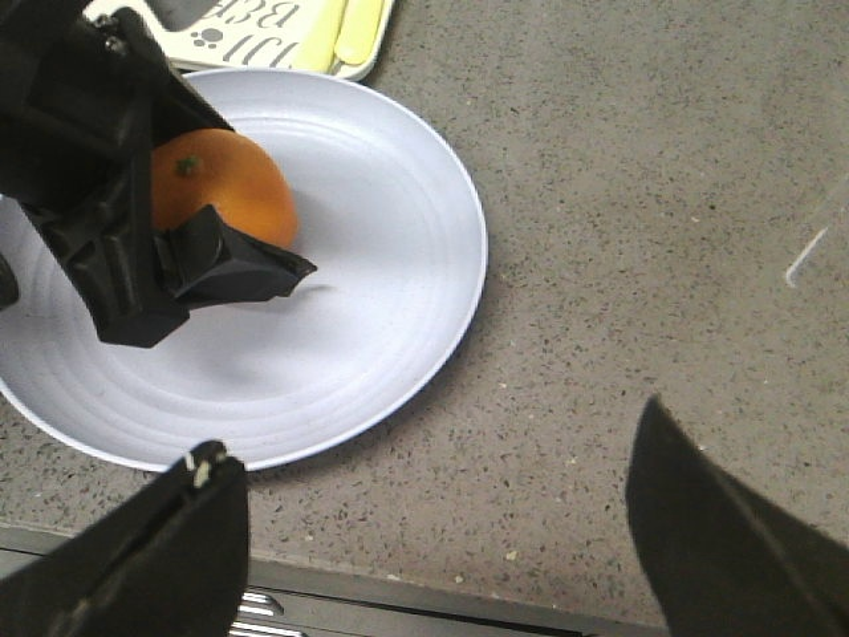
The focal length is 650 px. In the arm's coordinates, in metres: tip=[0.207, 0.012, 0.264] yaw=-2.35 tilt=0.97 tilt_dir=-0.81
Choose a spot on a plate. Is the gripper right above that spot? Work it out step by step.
Plate: at (281, 378)
Going straight down, the gripper lands at: (422, 628)
Gap right in the image ≈ -0.062 m
Gap up in the image ≈ 0.099 m
Image right, in the arm's axes = (cos(yaw), sin(yaw)) = (cos(-2.35), sin(-2.35)) = (-0.703, -0.711)
Image up, in the arm's axes = (-sin(yaw), cos(yaw)) = (0.711, -0.703)
Move = gap right × image right + gap up × image up = -0.062 × (-0.703, -0.711) + 0.099 × (0.711, -0.703) = (0.114, -0.026) m
New position = tip + move = (0.207, 0.012) + (0.114, -0.026) = (0.321, -0.014) m
Distance to move = √(0.114² + (-0.026)²) = 0.117 m
Lined up (within 0.02 m)? 0.117 ≥ 0.02, so no
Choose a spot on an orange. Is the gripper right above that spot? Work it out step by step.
Orange: at (214, 166)
Going straight down, the gripper lands at: (422, 628)
Gap right in the image ≈ -0.087 m
Gap up in the image ≈ 0.165 m
Image right, in the arm's axes = (cos(yaw), sin(yaw)) = (cos(-2.35), sin(-2.35)) = (-0.703, -0.711)
Image up, in the arm's axes = (-sin(yaw), cos(yaw)) = (0.711, -0.703)
Move = gap right × image right + gap up × image up = -0.087 × (-0.703, -0.711) + 0.165 × (0.711, -0.703) = (0.178, -0.054) m
New position = tip + move = (0.207, 0.012) + (0.178, -0.054) = (0.385, -0.042) m
Distance to move = √(0.178² + (-0.054)²) = 0.186 m
Lined up (within 0.02 m)? 0.186 ≥ 0.02, so no
